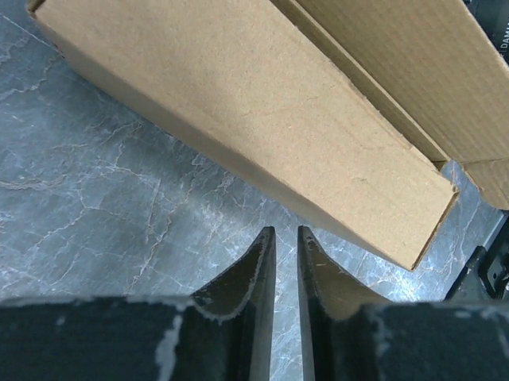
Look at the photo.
Which direction, left or right, aligns the end effector with the box at x=330, y=94?
A) left
B) right
B)
How far should the end effector advance along its axis to be level with the box at x=330, y=94?
A) 2.7 inches
B) 5.2 inches
C) 1.4 inches
C)
